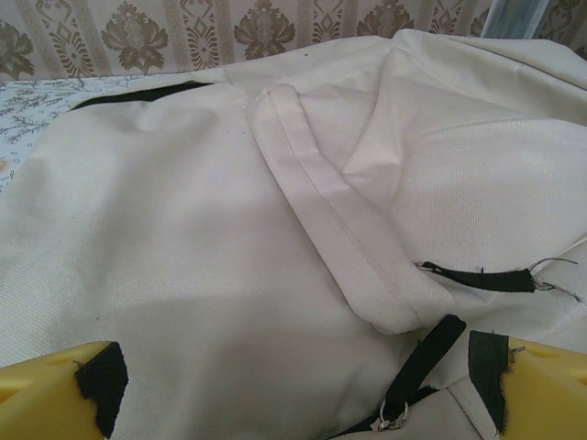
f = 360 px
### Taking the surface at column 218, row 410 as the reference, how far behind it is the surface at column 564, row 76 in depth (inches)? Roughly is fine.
4

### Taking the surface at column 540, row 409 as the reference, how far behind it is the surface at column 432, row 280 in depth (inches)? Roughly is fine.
4

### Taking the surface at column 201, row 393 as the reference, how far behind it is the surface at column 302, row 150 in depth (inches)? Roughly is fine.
4

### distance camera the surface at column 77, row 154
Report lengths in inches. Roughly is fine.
9

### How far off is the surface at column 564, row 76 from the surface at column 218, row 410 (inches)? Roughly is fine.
11

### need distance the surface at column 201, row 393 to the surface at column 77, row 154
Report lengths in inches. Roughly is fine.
7

